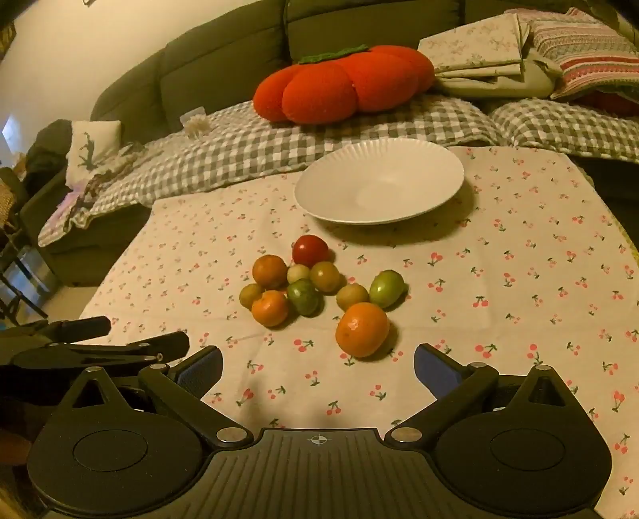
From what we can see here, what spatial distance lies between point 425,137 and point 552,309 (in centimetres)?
32.7

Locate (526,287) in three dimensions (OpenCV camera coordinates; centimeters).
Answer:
(18.8, 1.0, 22.5)

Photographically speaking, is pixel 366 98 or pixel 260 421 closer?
pixel 260 421

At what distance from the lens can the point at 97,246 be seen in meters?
0.796

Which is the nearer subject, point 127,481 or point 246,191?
point 127,481

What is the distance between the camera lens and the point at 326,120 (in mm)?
447

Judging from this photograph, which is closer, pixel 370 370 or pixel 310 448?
pixel 310 448

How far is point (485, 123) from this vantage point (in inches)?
15.84

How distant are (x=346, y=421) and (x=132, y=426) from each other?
17.3cm

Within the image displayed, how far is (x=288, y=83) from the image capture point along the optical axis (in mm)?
438

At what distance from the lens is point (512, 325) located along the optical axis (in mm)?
207

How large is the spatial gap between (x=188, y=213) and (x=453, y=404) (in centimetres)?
55.3

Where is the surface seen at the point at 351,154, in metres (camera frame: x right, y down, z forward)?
(0.046, -0.182, 0.419)

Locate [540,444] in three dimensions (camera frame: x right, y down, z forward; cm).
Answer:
(4.7, 3.6, 4.3)

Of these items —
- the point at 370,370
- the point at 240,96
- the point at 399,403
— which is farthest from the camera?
the point at 240,96

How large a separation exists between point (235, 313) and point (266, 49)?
94.8cm

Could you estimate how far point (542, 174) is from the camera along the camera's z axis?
315 millimetres

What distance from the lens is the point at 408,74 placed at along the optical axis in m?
0.395

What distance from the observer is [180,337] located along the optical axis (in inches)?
7.56

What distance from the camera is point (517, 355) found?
0.622 ft

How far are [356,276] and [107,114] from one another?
1.508m

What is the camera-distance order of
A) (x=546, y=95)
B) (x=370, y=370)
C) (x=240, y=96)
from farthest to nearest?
1. (x=240, y=96)
2. (x=546, y=95)
3. (x=370, y=370)

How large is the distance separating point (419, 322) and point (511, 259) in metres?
0.120
